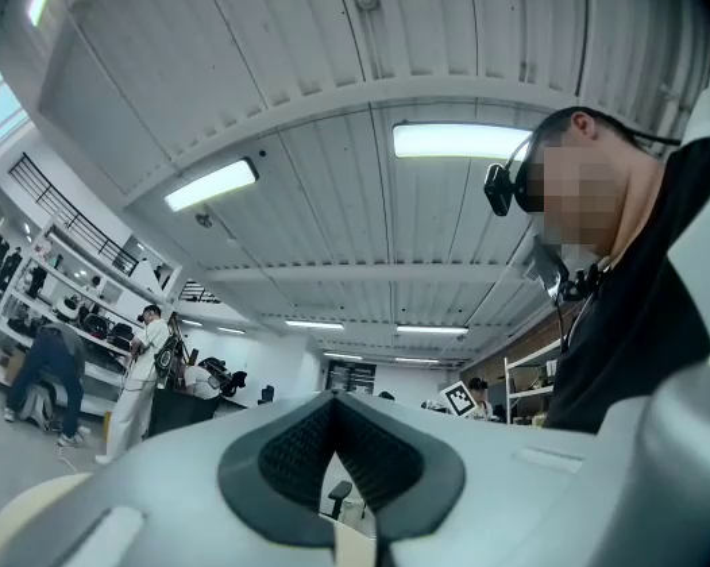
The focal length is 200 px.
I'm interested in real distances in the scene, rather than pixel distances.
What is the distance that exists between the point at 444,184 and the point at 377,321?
323.7cm

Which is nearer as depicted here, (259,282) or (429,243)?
(429,243)

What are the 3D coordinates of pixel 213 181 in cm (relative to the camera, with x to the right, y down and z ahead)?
(-110.6, -83.4, 131.2)

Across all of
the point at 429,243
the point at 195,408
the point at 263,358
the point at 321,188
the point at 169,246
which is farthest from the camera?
the point at 263,358

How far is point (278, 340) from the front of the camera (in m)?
5.169

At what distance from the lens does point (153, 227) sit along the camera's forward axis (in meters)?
2.255

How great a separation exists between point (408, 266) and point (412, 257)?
0.489ft

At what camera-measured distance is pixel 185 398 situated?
105.5 cm

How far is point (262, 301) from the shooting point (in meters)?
4.275

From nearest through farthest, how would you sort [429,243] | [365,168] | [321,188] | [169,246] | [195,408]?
[195,408], [365,168], [321,188], [429,243], [169,246]

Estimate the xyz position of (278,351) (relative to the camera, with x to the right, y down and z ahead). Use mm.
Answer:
(-2019, 1832, 5027)

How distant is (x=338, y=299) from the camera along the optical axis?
3661mm

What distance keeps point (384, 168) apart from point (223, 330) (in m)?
6.054

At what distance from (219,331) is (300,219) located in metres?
5.348

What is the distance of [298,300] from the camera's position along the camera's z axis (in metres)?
3.952

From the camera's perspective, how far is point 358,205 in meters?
1.920

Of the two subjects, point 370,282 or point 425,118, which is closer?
point 425,118

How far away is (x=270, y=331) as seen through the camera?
17.174ft

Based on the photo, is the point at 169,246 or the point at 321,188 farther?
the point at 169,246

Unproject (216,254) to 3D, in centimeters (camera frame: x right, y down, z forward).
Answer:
(-222.8, -49.1, 285.4)

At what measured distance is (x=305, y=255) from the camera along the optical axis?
2.689 m

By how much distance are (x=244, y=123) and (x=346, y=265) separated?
1961mm

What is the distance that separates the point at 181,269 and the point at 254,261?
1456mm
